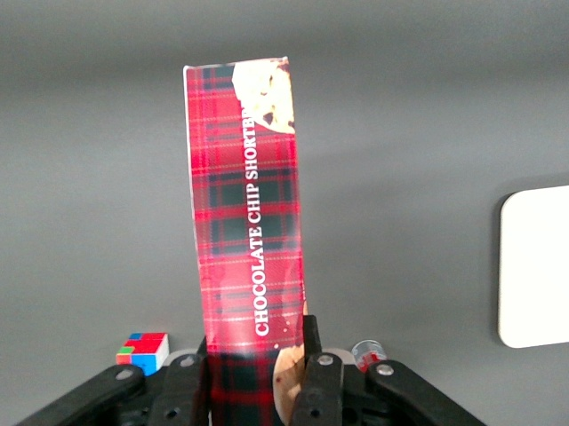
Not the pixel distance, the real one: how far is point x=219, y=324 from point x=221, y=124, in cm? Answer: Around 6.5 cm.
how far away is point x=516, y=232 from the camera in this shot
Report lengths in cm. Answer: Roughly 53.1 cm.
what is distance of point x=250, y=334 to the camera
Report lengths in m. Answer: Roughly 0.110 m.
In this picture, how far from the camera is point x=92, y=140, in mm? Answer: 480 mm.
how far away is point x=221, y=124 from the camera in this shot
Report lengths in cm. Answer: The depth is 11.1 cm.
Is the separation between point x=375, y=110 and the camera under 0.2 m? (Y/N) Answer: N.
